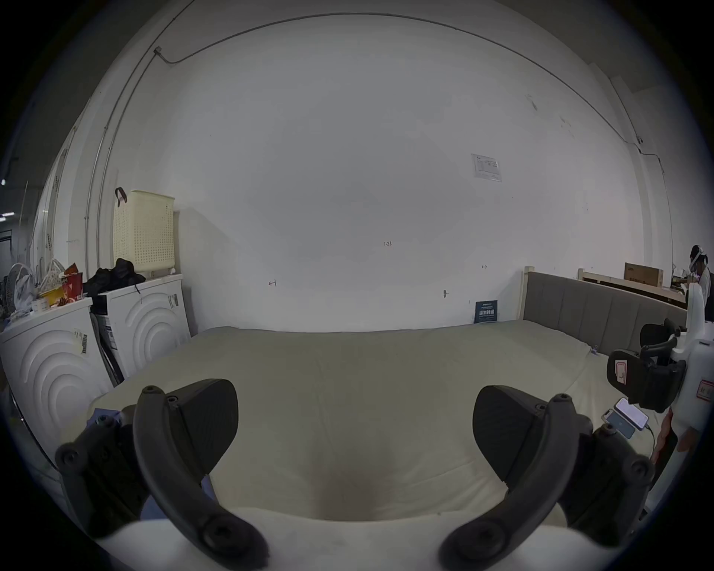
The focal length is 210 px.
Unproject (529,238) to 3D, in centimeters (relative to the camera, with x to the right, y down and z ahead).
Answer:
(115.5, -32.4, 108.8)

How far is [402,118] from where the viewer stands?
3.159 ft

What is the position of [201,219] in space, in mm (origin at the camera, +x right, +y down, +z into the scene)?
(-970, -419, 1035)

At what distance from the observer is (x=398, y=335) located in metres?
1.022

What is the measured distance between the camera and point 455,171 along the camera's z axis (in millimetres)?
1025

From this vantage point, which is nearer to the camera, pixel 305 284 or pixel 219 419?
pixel 219 419

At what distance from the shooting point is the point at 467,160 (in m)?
1.011

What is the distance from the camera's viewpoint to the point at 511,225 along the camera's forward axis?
107.5cm

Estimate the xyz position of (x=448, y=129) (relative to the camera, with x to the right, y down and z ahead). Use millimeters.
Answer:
(552, -958, 974)

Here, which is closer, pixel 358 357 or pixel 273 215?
pixel 358 357

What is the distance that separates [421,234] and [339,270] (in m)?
0.483

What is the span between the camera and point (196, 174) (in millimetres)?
980

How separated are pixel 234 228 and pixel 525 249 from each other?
71.93 inches

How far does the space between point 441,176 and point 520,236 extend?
665 millimetres

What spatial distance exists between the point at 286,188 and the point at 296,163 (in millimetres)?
154

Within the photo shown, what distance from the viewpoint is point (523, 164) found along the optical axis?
3.287 feet

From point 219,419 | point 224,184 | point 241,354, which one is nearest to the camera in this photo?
point 219,419

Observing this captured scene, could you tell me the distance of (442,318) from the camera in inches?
45.61

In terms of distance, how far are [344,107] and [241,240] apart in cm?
98.8

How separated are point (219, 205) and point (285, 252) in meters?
0.532

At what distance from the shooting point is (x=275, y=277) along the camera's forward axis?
3.623 feet

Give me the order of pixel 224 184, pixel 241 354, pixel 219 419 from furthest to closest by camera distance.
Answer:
1. pixel 224 184
2. pixel 241 354
3. pixel 219 419

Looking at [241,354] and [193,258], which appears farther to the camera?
[193,258]
